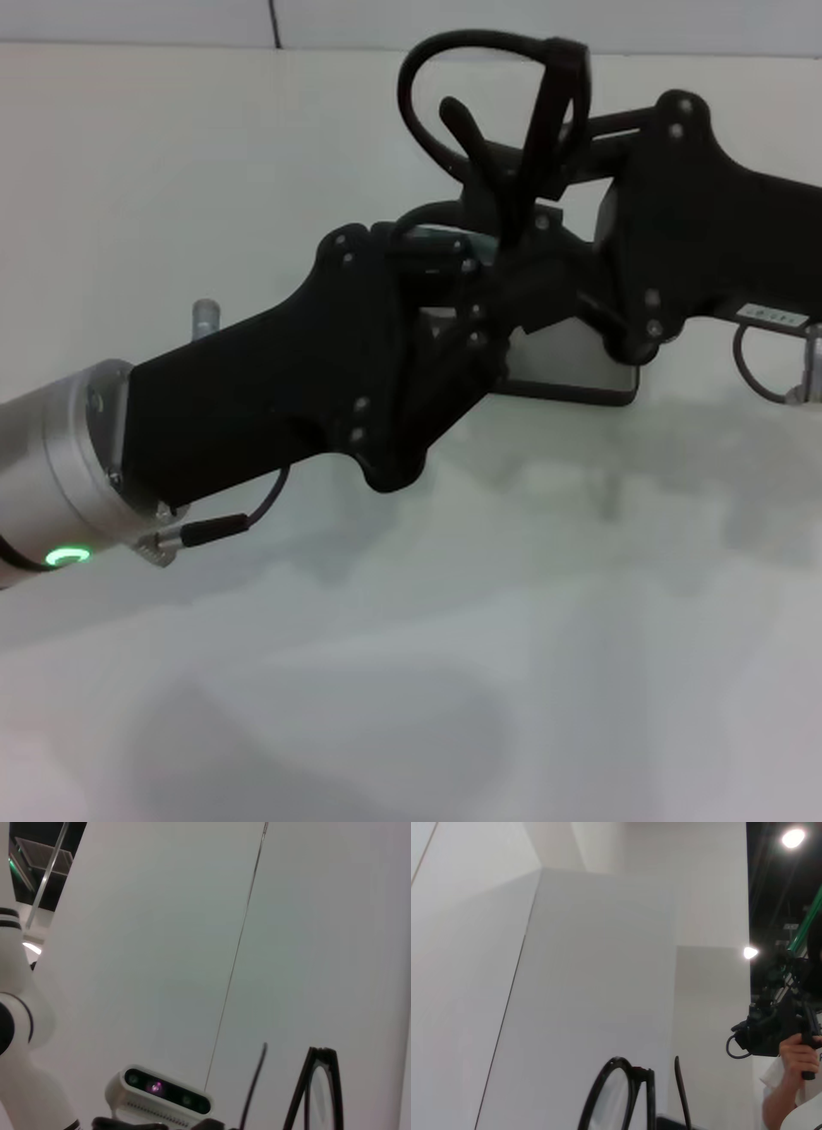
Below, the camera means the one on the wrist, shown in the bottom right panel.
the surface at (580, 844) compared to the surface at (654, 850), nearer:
the surface at (580, 844)
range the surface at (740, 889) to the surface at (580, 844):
1.16 m
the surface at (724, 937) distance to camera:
2.19 m
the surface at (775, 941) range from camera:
5.53 m
